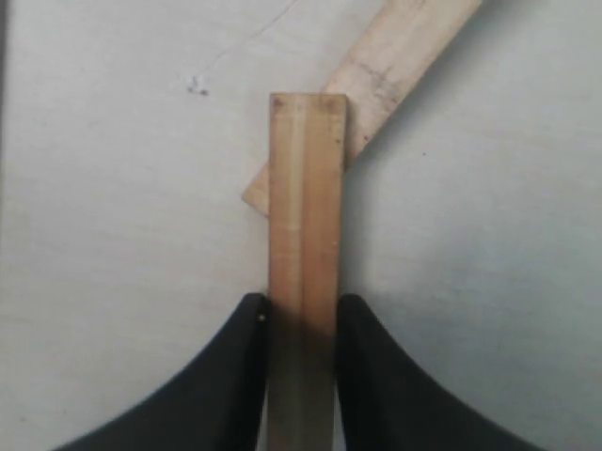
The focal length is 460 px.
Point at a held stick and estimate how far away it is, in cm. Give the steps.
Pixel: (307, 216)
Edges: (269, 271), (338, 274)
Size in the image = √((338 - 269)² + (274 - 271)²) = 69 px
Physical size ≈ 1.6 cm
Distance = focal length × physical size / size in the image = 460 × 1.6 / 69 = 10.7 cm
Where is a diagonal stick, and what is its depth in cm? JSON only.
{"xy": [405, 48], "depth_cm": 10.9}
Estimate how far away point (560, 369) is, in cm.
14.1
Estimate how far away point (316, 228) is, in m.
0.108
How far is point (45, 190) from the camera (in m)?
0.119
